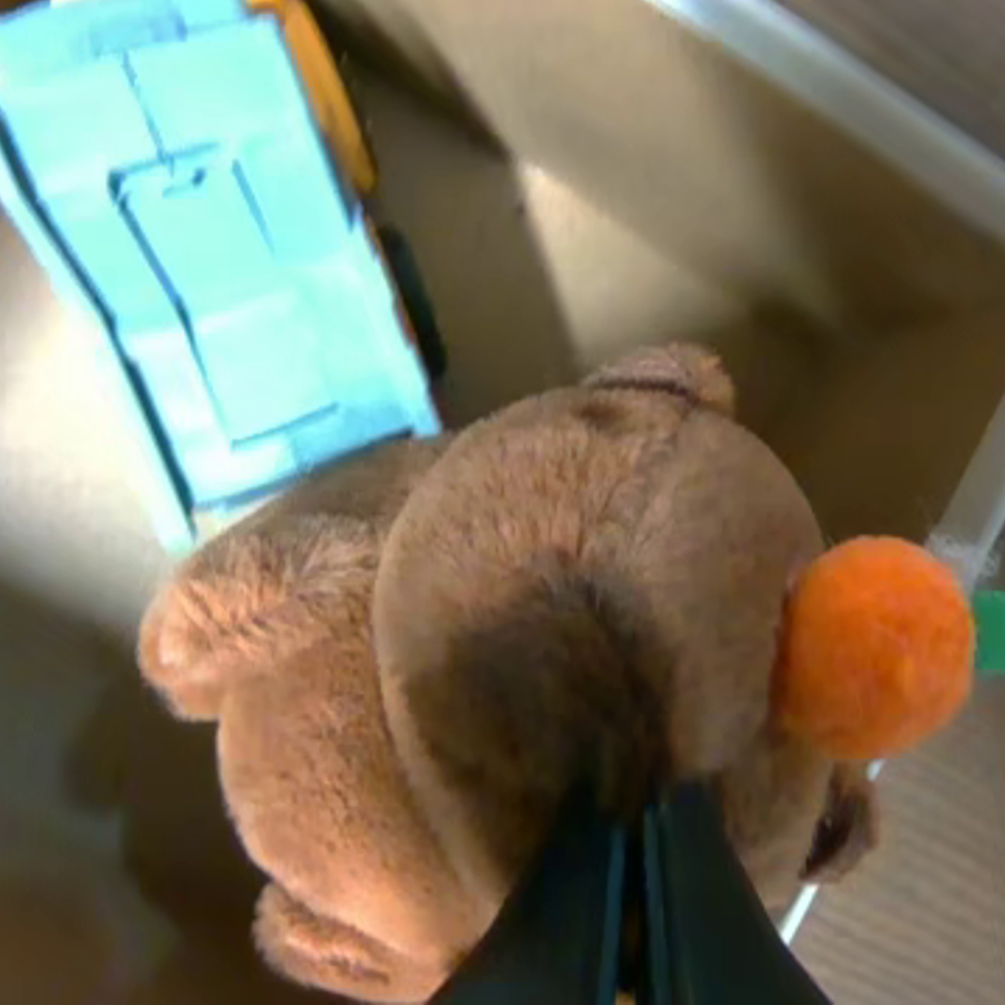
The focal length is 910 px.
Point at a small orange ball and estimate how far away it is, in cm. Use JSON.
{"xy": [877, 625], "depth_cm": 8.9}
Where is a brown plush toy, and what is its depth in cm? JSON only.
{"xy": [474, 631], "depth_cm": 8.7}
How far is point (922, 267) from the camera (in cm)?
16.0
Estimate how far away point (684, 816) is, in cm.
7.6
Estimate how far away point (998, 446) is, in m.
0.133
